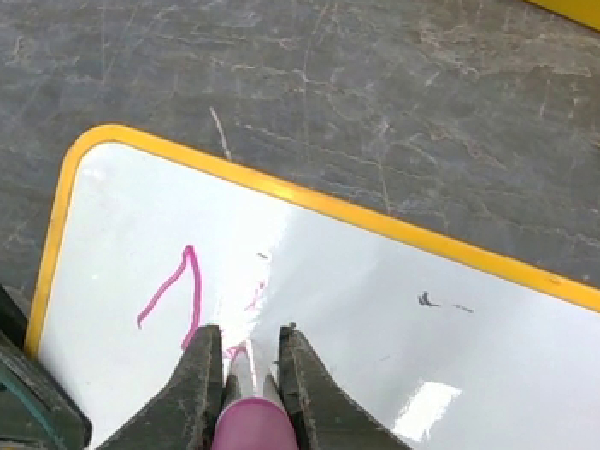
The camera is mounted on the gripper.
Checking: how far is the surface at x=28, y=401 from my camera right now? around 22.7 cm
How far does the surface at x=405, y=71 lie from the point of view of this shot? around 39.6 cm
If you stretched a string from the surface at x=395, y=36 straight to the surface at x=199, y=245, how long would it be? around 24.1 cm
